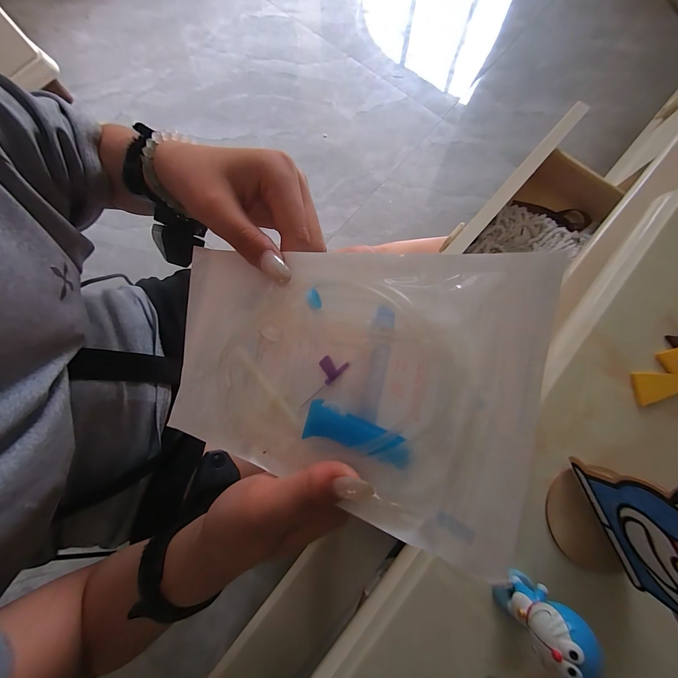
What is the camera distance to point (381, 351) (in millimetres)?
137

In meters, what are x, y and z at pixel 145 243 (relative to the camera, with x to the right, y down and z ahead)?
(-0.577, -0.283, 0.859)

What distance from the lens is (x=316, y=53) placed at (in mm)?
955

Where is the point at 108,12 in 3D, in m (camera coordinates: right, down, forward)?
(-0.819, -1.159, 1.025)

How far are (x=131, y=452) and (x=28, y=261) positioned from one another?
199 mm

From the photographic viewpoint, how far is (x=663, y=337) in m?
0.298

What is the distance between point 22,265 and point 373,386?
267mm

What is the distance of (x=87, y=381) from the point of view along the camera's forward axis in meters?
0.287

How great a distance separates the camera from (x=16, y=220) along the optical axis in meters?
0.211

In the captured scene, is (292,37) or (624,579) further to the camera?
(292,37)

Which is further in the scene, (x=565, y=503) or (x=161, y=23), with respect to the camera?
(x=161, y=23)

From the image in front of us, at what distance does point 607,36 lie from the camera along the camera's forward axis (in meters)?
1.060

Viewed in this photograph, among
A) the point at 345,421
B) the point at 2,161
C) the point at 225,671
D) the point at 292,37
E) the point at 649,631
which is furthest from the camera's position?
the point at 292,37

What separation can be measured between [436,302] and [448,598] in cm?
28.9

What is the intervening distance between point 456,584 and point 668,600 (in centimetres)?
15.0

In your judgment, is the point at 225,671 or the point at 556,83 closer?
the point at 225,671

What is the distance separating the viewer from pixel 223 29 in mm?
983

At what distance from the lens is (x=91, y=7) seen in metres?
1.038

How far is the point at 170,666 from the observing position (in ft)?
2.104

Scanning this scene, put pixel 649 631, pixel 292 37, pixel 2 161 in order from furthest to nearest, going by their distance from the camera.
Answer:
pixel 292 37
pixel 649 631
pixel 2 161

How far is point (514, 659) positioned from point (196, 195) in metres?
0.423

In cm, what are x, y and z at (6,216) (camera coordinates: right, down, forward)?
(-23.6, -8.7, 20.5)

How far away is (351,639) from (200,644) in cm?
61.3
